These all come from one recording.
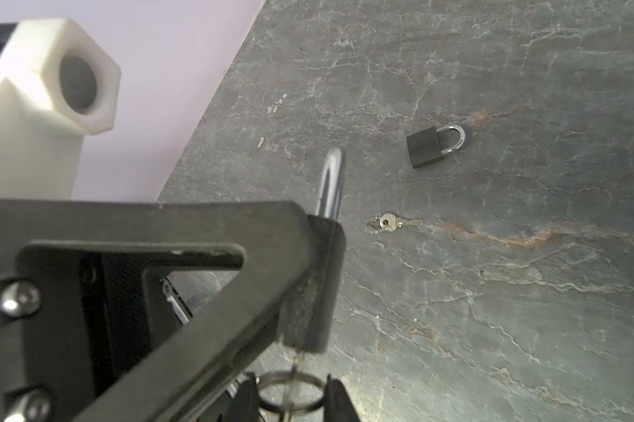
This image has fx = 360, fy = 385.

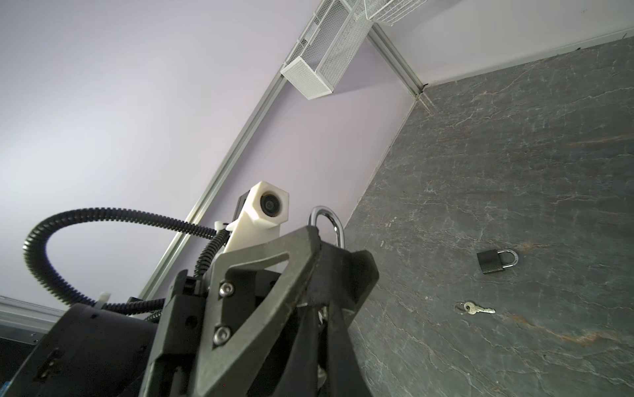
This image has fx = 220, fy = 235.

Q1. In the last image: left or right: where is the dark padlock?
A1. right

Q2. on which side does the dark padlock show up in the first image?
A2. right

